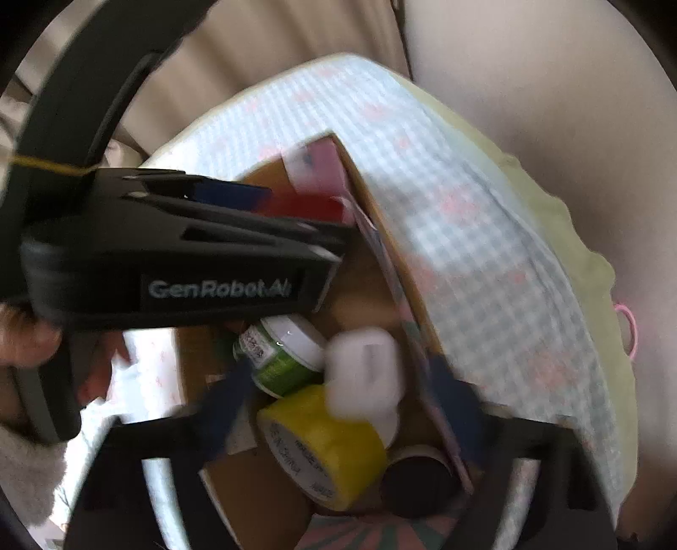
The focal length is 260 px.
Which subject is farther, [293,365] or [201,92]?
[201,92]

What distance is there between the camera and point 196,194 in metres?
0.122

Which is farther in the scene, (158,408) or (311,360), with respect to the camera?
(158,408)

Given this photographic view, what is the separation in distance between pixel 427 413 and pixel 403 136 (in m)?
0.309

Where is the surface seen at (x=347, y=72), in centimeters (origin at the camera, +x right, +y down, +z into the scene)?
(1.8, -40.5, 36.1)

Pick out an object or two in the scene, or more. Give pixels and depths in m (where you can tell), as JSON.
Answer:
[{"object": "yellow tape", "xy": [326, 444], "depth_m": 0.130}, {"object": "jar", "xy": [284, 356], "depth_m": 0.171}, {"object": "white bottle", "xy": [366, 372]}]

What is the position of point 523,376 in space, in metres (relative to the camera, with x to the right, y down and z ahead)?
(0.165, 0.079, 0.177)

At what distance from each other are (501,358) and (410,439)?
106 mm

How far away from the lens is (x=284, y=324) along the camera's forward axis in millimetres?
175

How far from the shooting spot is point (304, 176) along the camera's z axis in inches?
7.44

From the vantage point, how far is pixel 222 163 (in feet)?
1.216

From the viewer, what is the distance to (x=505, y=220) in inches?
8.58

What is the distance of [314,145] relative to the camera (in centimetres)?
16.8

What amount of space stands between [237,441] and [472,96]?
0.678 m

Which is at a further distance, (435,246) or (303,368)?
(435,246)

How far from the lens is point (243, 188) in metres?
0.150

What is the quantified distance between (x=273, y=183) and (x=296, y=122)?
0.779 feet

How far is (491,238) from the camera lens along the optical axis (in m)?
0.220
